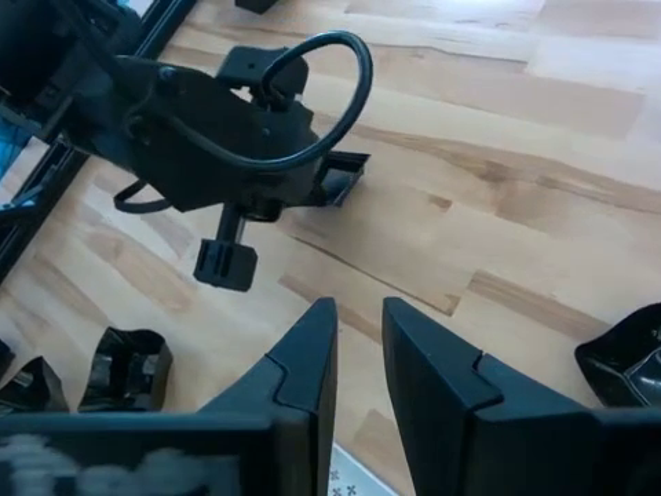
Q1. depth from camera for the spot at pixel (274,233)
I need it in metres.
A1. Close to 0.443 m.

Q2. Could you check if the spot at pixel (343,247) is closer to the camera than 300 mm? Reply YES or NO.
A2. NO

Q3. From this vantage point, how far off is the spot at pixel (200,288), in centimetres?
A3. Approximately 45.7 cm.

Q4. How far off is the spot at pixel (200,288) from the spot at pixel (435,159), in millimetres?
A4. They're about 263 mm apart.

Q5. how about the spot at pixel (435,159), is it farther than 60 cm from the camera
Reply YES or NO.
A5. NO

